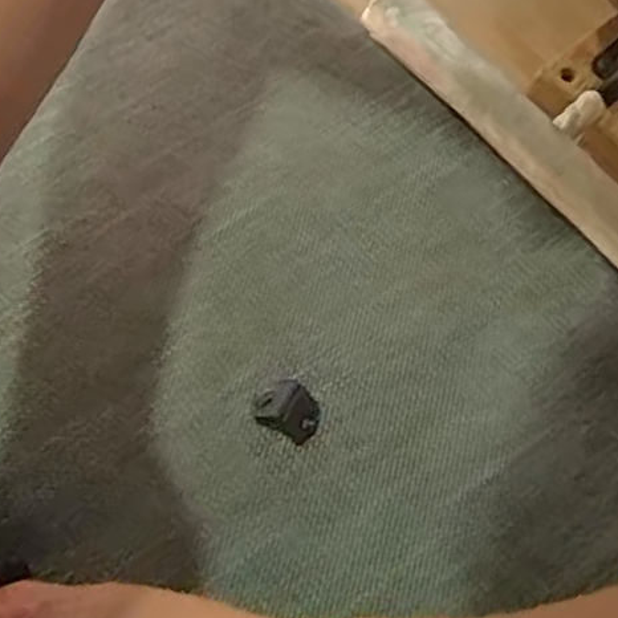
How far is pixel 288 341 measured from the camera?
32.4cm

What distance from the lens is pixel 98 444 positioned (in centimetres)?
30.8

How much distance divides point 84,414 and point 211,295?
0.225 feet

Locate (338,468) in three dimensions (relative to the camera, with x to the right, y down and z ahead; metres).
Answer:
(0.012, 0.062, 0.308)

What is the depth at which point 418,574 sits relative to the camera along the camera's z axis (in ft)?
0.96

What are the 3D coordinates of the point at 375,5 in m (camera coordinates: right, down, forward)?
(0.032, -0.145, 0.381)

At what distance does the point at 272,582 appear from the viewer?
292 millimetres

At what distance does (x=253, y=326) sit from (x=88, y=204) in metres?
0.09

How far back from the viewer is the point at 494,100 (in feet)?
1.19

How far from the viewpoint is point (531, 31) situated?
0.46 m

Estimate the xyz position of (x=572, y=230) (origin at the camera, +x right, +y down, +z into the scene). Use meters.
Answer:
(0.113, -0.034, 0.339)

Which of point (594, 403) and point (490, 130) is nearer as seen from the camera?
point (594, 403)

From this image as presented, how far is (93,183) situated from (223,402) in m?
0.12

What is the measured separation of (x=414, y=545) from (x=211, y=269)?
138 millimetres

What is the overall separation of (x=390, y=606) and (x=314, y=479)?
54 mm

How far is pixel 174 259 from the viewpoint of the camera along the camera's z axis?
339mm

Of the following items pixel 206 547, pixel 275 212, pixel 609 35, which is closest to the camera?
pixel 206 547

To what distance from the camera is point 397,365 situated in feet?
1.05

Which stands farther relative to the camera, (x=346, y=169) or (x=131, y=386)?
(x=346, y=169)

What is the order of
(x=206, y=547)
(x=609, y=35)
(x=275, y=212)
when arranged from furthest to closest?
(x=609, y=35) > (x=275, y=212) > (x=206, y=547)

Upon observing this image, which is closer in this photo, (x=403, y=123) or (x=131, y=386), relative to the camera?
(x=131, y=386)

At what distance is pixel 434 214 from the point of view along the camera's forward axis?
1.115ft

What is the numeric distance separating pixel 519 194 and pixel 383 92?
0.08m
